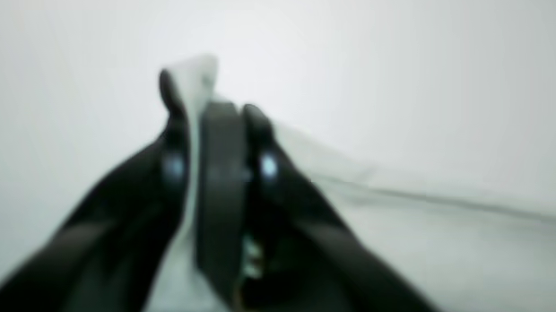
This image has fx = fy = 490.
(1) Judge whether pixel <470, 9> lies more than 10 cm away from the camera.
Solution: yes
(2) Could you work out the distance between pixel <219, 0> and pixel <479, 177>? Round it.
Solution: approx. 14 cm
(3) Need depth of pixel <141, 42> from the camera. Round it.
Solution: approx. 21 cm
